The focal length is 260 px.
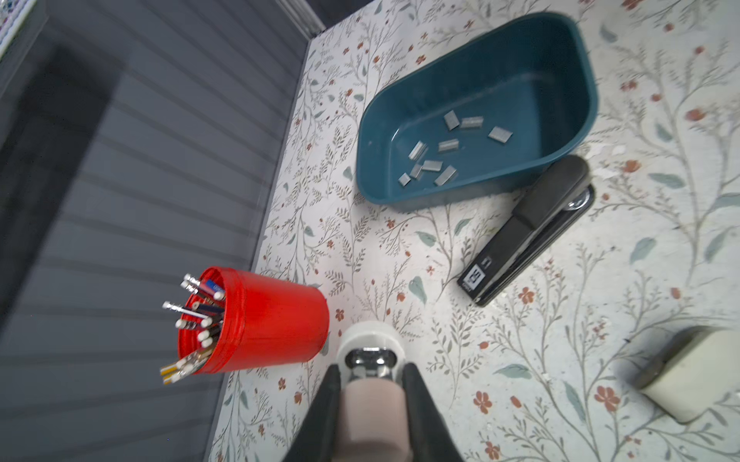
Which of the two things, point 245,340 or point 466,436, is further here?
point 245,340

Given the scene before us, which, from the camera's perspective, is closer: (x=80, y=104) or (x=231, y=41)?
(x=80, y=104)

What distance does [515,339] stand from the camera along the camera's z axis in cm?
25.0

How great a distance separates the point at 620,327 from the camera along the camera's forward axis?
0.212m

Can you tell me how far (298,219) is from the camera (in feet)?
1.608

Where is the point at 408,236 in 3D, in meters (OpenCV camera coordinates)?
(0.051, 0.006, 0.347)

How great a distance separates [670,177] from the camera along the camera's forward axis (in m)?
0.220

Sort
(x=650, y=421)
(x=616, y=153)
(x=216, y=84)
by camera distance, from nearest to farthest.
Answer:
(x=650, y=421)
(x=616, y=153)
(x=216, y=84)

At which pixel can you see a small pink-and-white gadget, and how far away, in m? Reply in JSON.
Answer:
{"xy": [370, 343], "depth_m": 0.096}

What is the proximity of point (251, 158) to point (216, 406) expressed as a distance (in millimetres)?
475

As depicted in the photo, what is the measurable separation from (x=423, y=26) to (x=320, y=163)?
11.16 inches

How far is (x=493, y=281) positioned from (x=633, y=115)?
0.652ft

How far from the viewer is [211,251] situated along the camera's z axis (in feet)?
1.651

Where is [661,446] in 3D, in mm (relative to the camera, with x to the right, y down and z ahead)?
(207, 144, 185)

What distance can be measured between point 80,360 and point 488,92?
64.9cm

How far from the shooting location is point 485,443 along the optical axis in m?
0.240

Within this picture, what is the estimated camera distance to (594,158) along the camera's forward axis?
25.5cm

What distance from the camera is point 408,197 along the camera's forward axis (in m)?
0.286
